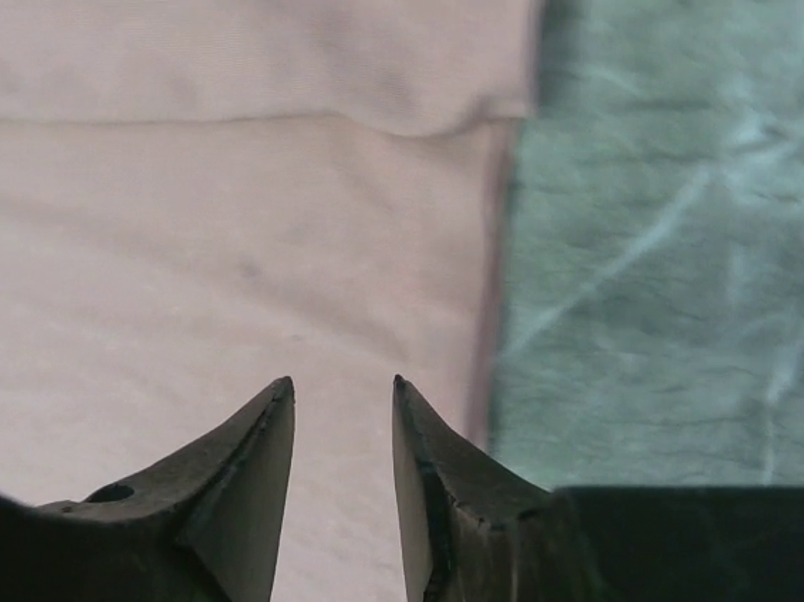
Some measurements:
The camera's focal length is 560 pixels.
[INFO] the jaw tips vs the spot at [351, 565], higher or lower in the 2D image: higher
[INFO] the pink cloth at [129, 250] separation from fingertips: 0.126 m
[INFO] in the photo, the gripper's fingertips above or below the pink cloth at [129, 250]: below
